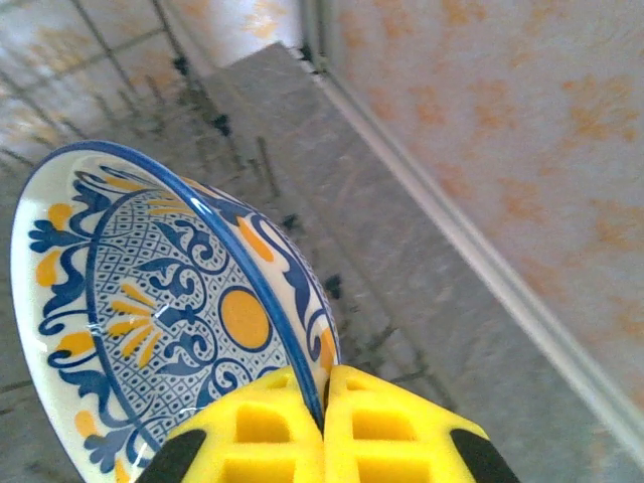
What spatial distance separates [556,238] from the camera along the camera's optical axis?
357mm

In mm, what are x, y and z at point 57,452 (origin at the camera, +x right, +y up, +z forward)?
(-227, -181, 330)

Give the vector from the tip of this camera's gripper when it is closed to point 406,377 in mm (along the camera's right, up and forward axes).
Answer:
(70, -88, 251)

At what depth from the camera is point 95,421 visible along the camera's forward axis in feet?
0.450

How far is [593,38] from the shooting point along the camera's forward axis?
0.791ft

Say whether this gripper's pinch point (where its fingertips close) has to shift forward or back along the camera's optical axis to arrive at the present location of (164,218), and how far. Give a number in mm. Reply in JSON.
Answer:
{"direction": "forward", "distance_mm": 39}

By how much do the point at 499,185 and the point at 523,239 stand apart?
6.2 cm

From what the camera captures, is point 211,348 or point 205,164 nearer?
point 211,348

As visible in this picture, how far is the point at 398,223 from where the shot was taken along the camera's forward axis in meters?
0.406

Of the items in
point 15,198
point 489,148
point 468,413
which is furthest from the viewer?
point 15,198

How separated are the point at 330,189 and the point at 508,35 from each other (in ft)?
0.695

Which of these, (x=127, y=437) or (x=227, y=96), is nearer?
(x=127, y=437)

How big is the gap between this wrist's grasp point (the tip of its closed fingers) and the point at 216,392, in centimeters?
6.9

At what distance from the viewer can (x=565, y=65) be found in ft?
0.871

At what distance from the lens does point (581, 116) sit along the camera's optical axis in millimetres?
275

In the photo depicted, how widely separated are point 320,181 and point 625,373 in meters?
0.350

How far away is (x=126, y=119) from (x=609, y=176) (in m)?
0.492

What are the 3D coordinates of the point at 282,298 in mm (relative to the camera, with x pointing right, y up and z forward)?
(-9, -12, 77)

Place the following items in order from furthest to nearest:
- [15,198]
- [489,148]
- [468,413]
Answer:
1. [15,198]
2. [489,148]
3. [468,413]

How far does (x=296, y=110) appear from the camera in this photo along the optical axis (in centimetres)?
46.9

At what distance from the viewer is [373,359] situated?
1.158ft

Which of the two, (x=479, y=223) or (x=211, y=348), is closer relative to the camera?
(x=211, y=348)

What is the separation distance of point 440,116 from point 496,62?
101 millimetres

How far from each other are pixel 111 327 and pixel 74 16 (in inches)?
14.34

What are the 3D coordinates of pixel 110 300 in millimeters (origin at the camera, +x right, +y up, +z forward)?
(-80, -23, 144)

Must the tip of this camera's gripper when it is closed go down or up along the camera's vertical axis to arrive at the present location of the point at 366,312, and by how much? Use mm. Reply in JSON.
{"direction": "down", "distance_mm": 35}

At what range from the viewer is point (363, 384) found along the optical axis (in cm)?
8.1
